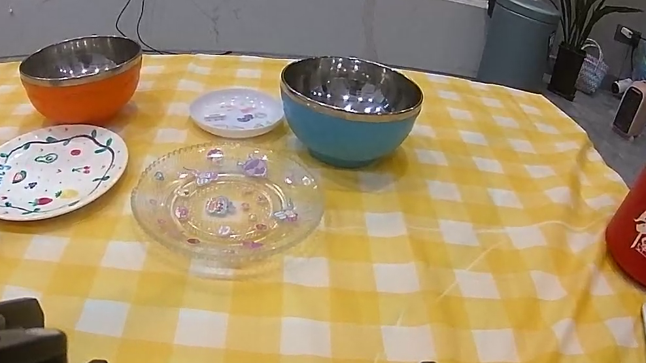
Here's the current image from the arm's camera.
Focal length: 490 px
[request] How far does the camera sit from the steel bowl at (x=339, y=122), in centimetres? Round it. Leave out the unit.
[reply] 38
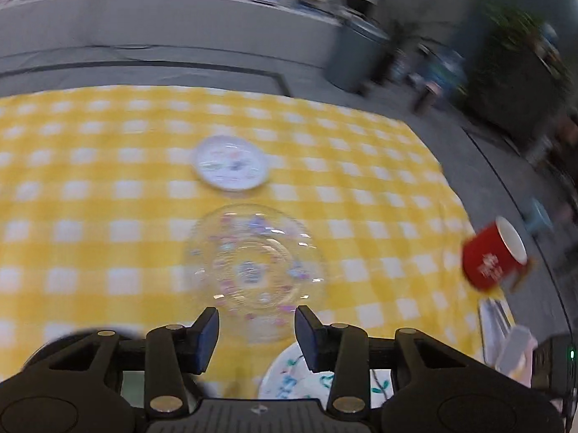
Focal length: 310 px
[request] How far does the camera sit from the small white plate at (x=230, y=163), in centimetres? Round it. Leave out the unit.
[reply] 38
